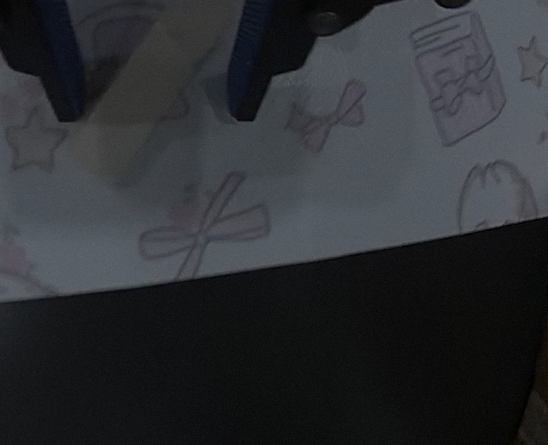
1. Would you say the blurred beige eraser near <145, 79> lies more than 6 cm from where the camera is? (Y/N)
Y
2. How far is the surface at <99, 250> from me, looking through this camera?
approx. 12.1 cm
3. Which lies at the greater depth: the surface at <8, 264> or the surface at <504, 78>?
the surface at <504, 78>
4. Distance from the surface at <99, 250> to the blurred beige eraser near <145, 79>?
approx. 5.0 cm
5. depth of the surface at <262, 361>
approx. 14.4 cm
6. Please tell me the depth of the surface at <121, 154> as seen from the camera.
approx. 11.6 cm
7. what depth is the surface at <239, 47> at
approx. 10.2 cm
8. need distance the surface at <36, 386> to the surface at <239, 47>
approx. 12.3 cm
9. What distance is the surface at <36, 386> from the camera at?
approx. 12.7 cm
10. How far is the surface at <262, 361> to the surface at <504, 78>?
approx. 13.0 cm
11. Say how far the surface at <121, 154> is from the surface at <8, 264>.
approx. 4.8 cm
